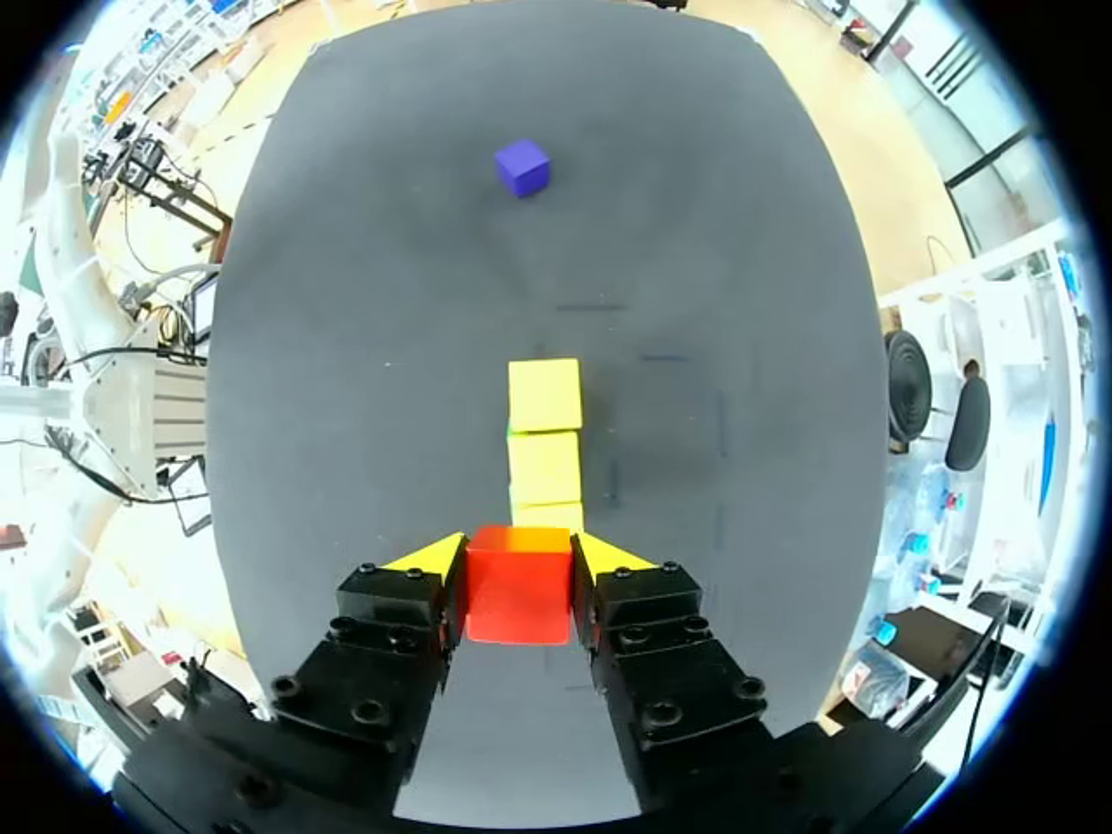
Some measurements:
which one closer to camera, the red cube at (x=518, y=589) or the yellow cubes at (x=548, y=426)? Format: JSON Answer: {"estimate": "red cube"}
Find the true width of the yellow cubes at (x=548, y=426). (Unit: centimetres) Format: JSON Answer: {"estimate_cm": 3.0}
